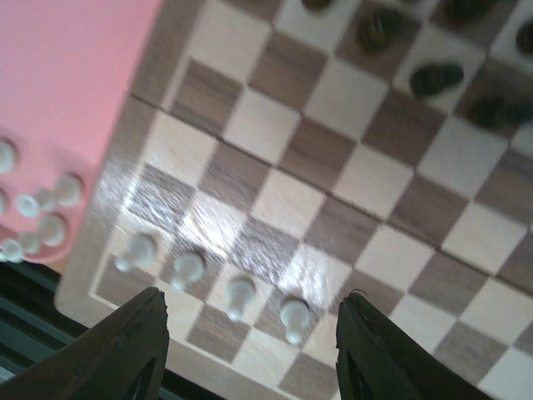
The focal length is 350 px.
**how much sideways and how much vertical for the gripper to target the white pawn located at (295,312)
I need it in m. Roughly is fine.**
0.02 meters right, 0.07 meters down.

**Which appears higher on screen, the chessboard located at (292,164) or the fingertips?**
The chessboard located at (292,164).

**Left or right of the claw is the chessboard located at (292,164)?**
Right.

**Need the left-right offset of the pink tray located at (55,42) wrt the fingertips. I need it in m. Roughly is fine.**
0.12 meters left.

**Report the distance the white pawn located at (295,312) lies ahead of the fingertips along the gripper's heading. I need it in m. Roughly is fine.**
Roughly 0.07 meters.

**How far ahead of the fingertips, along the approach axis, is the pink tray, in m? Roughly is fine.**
Roughly 0.14 meters.

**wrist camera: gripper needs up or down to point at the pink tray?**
Up.

